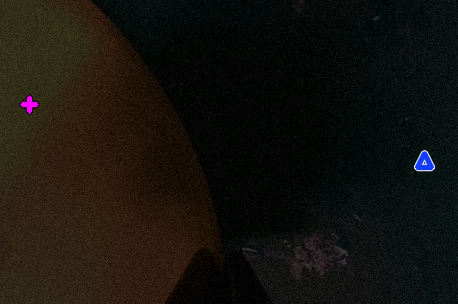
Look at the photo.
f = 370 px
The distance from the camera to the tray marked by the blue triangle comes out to 94 mm.
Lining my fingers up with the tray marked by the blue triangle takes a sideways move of 54 mm to the right.
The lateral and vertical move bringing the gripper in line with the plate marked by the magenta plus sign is 54 mm to the left and 36 mm up.
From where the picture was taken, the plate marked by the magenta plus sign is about 105 mm away.
